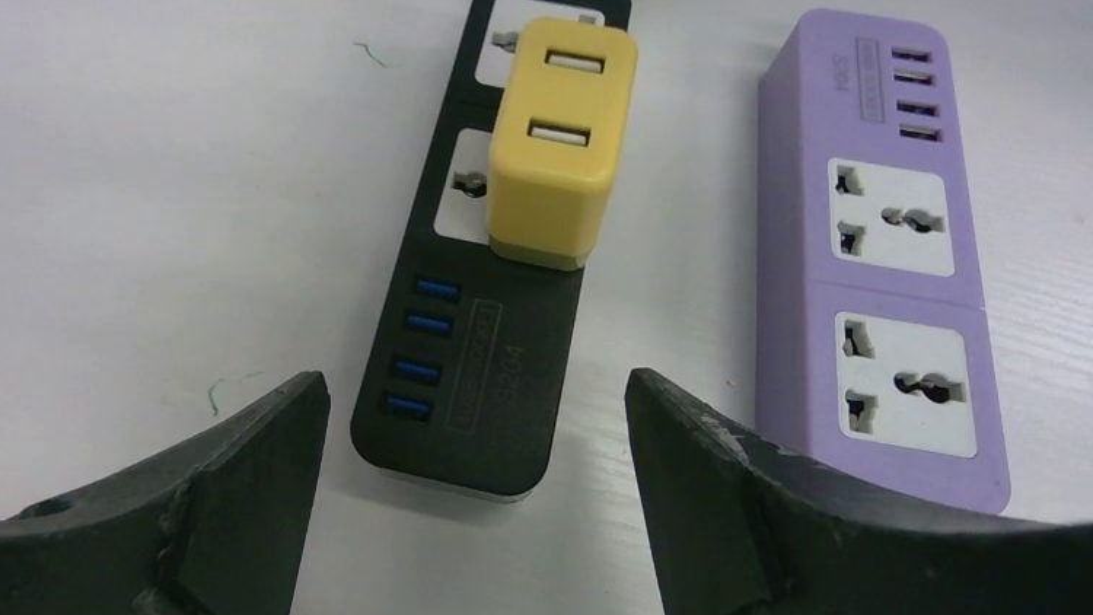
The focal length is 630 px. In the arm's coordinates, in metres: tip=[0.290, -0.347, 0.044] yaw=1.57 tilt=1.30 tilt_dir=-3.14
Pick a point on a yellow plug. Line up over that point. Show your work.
Yellow plug: at (558, 143)
Spot straight below the gripper: (477, 387)
Error right in the image ~ 0.017 m
Error up in the image ~ 0.035 m
Image right, in the arm's axes = (cos(yaw), sin(yaw)) = (cos(1.57), sin(1.57)) = (0.001, 1.000)
Image up, in the arm's axes = (-sin(yaw), cos(yaw)) = (-1.000, 0.001)
Move = error right * image right + error up * image up = 0.017 * (0.001, 1.000) + 0.035 * (-1.000, 0.001) = (-0.035, 0.017) m
Target = tip + move = (0.290, -0.347) + (-0.035, 0.017) = (0.255, -0.330) m
Length of the move = sqrt((-0.035)**2 + 0.017**2) = 0.039 m
Lined up before the move (within 0.02 m)? 0.039 >= 0.02, so no
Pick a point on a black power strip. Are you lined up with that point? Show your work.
Black power strip: at (500, 405)
Spot straight below the gripper: (477, 387)
Error right in the image ~ 0.005 m
Error up in the image ~ -0.005 m
Image right, in the arm's axes = (cos(yaw), sin(yaw)) = (cos(1.57), sin(1.57)) = (0.001, 1.000)
Image up, in the arm's axes = (-sin(yaw), cos(yaw)) = (-1.000, 0.001)
Move = error right * image right + error up * image up = 0.005 * (0.001, 1.000) + (-0.005) * (-1.000, 0.001) = (0.005, 0.005) m
Target = tip + move = (0.290, -0.347) + (0.005, 0.005) = (0.295, -0.342) m
Length of the move = sqrt(0.005**2 + 0.005**2) = 0.007 m
Lined up (within 0.02 m)? 0.007 < 0.02, so yes
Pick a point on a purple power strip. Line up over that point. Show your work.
Purple power strip: at (878, 244)
Spot straight below the gripper: (477, 387)
Error right in the image ~ 0.110 m
Error up in the image ~ 0.040 m
Image right, in the arm's axes = (cos(yaw), sin(yaw)) = (cos(1.57), sin(1.57)) = (0.001, 1.000)
Image up, in the arm's axes = (-sin(yaw), cos(yaw)) = (-1.000, 0.001)
Move = error right * image right + error up * image up = 0.110 * (0.001, 1.000) + 0.040 * (-1.000, 0.001) = (-0.040, 0.110) m
Target = tip + move = (0.290, -0.347) + (-0.040, 0.110) = (0.250, -0.237) m
Length of the move = sqrt((-0.040)**2 + 0.110**2) = 0.117 m
Lined up before the move (within 0.02 m)? 0.117 >= 0.02, so no
